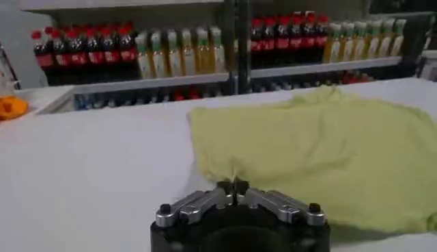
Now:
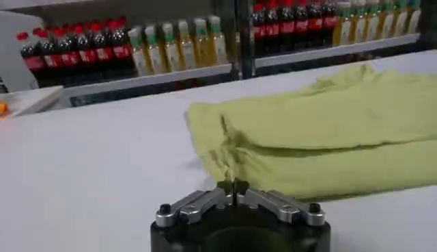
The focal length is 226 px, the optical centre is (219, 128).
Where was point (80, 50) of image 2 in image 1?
[90, 51]
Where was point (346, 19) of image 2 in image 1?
[336, 39]
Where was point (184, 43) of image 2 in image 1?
[186, 51]
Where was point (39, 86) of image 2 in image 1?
[49, 84]
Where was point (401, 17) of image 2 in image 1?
[384, 41]
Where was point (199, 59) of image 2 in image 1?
[199, 67]
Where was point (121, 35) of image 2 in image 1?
[128, 40]
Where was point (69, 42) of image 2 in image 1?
[79, 43]
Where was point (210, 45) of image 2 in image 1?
[210, 55]
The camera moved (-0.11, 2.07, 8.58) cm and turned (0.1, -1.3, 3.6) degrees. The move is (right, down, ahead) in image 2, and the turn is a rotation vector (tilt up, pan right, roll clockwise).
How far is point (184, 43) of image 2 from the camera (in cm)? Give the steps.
Same point in image 1: (186, 51)
Lens distortion: small
With the camera's turn undone = (186, 51) rotated by (-0.1, 1.3, -3.6) degrees = (187, 54)
Shift in y = 54 − 43 = 11 px
Pixels from centre = 54 − 128 = -74 px
Depth = (focal length × move down − pixels from centre × move ahead) / shift = (226 × 2.07 − (-74) × 8.58) / 11 = (467.82 − (-634.92)) / 11 = 1102.74 / 11 = 100.2 cm
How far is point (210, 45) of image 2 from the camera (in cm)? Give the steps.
Same point in image 1: (210, 55)
Lens distortion: small
With the camera's turn undone = (210, 55) rotated by (-0.1, 1.3, -3.6) degrees = (211, 56)
Shift in y = 56 − 45 = 11 px
Pixels from centre = 56 − 128 = -72 px
Depth = (focal length × move down − pixels from centre × move ahead) / shift = (226 × 2.07 − (-72) × 8.58) / 11 = (467.82 − (-617.76)) / 11 = 1085.58 / 11 = 98.7 cm
